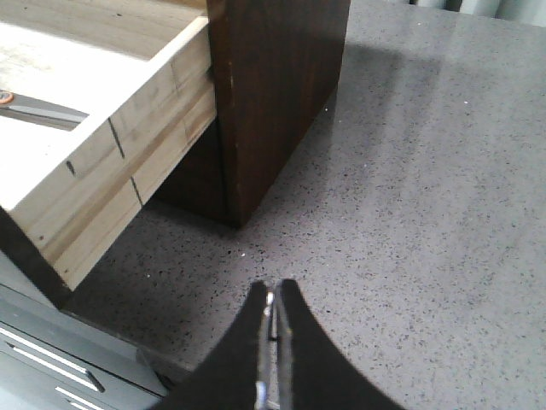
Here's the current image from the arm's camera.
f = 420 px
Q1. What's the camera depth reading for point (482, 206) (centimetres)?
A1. 37.2 cm

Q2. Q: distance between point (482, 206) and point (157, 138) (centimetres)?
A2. 29.1 cm

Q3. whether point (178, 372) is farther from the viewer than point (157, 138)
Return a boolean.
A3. true

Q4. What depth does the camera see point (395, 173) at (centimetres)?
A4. 40.0 cm

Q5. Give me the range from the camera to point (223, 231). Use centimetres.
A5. 35.0 cm

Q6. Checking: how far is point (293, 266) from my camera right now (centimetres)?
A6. 32.7 cm

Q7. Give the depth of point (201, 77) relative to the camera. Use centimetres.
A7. 23.9 cm

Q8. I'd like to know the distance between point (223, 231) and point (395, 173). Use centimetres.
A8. 17.4 cm

